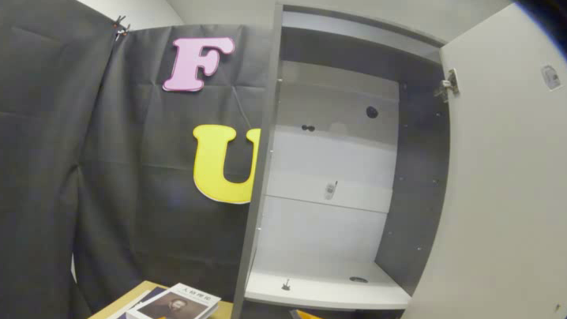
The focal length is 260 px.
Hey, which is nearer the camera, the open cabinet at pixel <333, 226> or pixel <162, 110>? The open cabinet at pixel <333, 226>
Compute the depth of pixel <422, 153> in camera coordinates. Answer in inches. Approx. 23.0 in
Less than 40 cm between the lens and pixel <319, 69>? Nope
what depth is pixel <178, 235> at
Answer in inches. Approx. 34.2 in
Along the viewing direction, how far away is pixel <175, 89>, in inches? Approx. 39.6 in
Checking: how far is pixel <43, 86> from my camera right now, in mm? Approx. 652 mm
